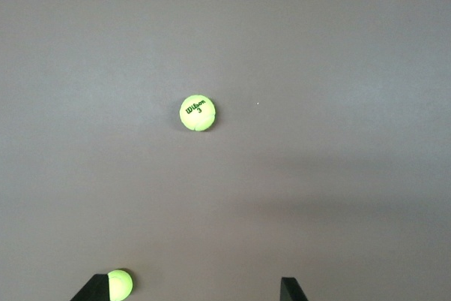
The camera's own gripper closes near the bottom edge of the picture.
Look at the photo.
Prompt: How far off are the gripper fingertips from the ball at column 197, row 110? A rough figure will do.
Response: ~42 cm

